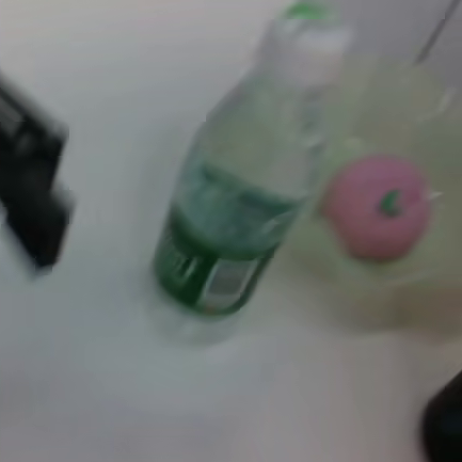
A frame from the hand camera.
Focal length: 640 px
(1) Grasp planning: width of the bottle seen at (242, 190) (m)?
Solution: 0.056 m
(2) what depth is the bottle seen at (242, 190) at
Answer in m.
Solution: 0.282 m
